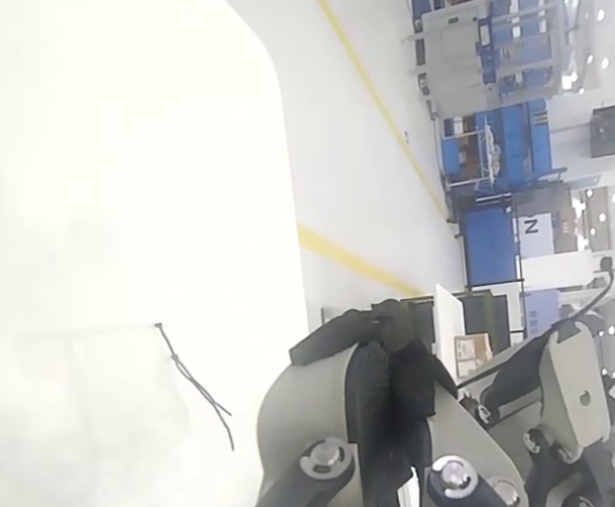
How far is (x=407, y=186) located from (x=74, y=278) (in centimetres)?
398.5

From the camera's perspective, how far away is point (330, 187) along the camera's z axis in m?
2.624

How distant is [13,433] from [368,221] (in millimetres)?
2886

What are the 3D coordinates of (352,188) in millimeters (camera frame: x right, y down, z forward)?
(315, -359, 2938)

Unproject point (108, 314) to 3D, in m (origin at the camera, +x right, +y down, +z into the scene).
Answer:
(-0.139, 0.051, 0.364)

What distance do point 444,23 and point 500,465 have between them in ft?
18.521

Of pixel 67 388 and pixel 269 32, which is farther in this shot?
pixel 269 32

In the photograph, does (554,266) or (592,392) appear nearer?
(592,392)

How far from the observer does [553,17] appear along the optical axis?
480.9 centimetres

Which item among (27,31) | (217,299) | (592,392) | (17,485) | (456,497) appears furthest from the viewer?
(217,299)

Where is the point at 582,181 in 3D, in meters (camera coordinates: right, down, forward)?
(3.340, -0.861, 5.231)

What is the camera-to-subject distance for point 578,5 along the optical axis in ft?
16.266

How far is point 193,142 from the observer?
49.6cm

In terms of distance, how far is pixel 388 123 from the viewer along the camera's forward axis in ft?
12.628

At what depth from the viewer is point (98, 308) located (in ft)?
1.177

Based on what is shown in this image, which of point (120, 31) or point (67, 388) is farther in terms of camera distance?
point (120, 31)

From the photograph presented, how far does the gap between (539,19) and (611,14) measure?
1.223 metres

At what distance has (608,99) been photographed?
183.22 inches

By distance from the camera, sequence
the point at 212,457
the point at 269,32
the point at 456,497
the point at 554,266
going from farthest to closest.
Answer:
1. the point at 554,266
2. the point at 269,32
3. the point at 212,457
4. the point at 456,497

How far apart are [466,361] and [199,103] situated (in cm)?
194.1

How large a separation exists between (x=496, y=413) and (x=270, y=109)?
55.5 centimetres

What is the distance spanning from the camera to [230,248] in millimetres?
517

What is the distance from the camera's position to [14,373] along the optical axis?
297 mm
